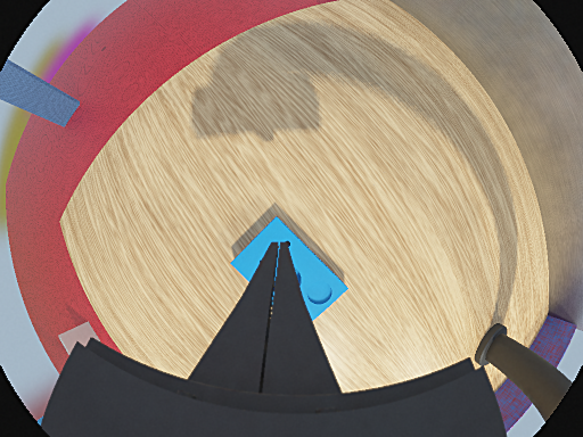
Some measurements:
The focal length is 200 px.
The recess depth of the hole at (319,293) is 4 millimetres.
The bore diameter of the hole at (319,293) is 26 millimetres.
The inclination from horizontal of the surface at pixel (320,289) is 1 deg.
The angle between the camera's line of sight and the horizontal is 89 deg.
